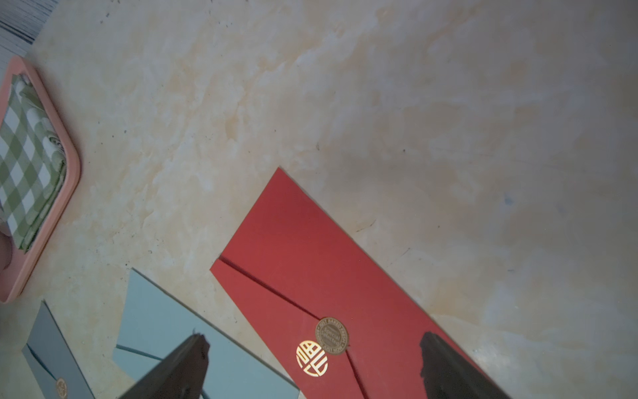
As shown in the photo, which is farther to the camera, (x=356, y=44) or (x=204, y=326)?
(x=204, y=326)

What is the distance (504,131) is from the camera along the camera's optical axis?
124 millimetres

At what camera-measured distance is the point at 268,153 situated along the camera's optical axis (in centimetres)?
17.9

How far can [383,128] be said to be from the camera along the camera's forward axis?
0.481 feet

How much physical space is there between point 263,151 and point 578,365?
223 millimetres

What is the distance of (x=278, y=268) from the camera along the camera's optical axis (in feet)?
0.581

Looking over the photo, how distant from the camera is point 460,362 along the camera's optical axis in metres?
0.075

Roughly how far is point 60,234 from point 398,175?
0.428 metres

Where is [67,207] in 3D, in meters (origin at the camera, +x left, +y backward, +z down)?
(0.320, -0.290, -0.005)

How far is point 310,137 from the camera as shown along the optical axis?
0.165 metres

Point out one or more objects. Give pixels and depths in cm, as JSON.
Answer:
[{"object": "red envelope", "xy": [311, 259], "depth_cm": 16.7}, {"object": "light blue envelope", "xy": [166, 322], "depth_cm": 22.7}]

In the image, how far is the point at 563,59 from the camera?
0.376ft

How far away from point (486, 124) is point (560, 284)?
0.088 meters

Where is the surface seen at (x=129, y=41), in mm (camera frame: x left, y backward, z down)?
(194, -236, -167)

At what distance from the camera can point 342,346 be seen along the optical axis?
160 mm

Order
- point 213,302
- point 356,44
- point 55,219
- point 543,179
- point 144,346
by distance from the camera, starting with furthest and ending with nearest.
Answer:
point 55,219, point 144,346, point 213,302, point 356,44, point 543,179

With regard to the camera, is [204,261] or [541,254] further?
[204,261]
